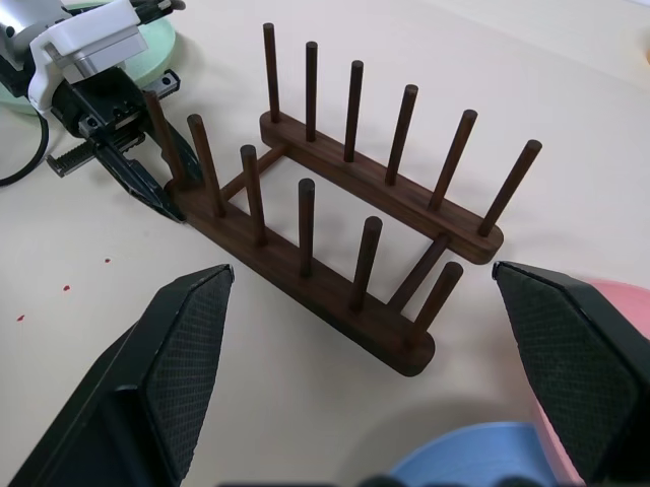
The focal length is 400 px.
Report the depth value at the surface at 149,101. Estimated at 9 inches.
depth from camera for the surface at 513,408 It's roughly 9 inches from the lens.
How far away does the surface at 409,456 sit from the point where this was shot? That's 8 inches.
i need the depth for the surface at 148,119 The depth is 11 inches.
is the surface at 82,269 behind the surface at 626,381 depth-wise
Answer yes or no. Yes
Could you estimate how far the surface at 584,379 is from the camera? Close to 3 inches.
